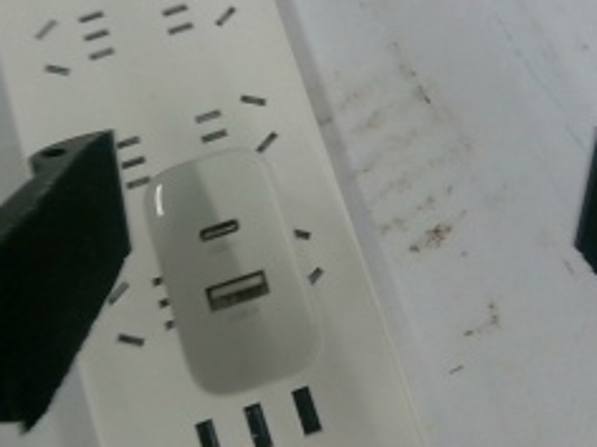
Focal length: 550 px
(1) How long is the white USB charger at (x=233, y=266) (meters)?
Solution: 0.068
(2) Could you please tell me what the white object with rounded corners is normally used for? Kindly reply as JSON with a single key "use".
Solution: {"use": "charging electronic devices"}
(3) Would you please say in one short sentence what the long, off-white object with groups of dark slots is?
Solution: It is a power strip.
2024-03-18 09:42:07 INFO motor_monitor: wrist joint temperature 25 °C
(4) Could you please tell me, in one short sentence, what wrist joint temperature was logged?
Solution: The logged wrist joint temperature was 25 °C.
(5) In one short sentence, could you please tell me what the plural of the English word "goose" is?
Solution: The plural of "goose" is "geese".
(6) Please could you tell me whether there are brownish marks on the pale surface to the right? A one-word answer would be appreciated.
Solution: Yes
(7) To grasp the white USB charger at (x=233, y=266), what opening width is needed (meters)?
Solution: 0.037
